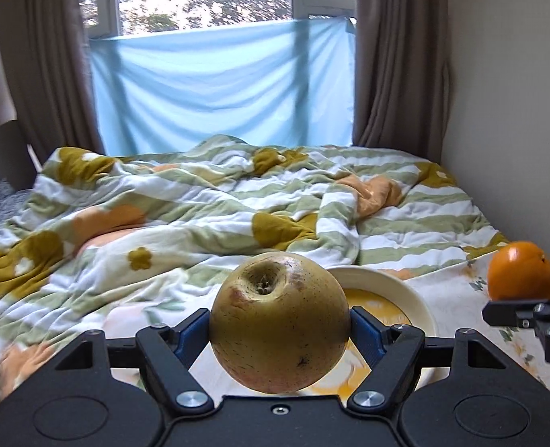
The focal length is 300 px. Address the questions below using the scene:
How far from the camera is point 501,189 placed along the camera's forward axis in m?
0.876

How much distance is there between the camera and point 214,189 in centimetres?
91.5

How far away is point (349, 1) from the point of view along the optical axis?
110.6 centimetres

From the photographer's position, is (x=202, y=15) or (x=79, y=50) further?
(x=202, y=15)

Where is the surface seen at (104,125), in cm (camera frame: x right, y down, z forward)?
(-86.5, -51.3, 129.2)

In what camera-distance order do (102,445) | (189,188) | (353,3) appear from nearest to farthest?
(102,445) → (189,188) → (353,3)

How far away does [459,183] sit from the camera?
3.751ft

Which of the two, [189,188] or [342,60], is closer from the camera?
[189,188]

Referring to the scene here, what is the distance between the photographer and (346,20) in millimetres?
1160

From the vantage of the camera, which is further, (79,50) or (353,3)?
(353,3)

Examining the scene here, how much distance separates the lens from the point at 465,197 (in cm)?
88.0

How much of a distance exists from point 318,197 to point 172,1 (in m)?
1.167

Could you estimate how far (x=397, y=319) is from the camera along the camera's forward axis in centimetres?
33.2

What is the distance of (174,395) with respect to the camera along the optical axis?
0.059 meters

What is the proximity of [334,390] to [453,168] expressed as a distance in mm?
1258

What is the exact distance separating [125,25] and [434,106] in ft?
4.997

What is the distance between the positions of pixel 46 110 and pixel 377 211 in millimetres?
1482

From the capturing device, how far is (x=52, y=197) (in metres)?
0.823

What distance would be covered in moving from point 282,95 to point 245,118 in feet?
0.702

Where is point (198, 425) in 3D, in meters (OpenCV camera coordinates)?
(-0.016, 0.041, 0.050)

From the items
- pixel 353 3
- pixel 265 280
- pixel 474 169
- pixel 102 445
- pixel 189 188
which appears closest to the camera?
pixel 102 445

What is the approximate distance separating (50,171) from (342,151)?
1155 millimetres

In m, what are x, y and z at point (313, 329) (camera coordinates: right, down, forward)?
(0.015, 0.042, 0.113)
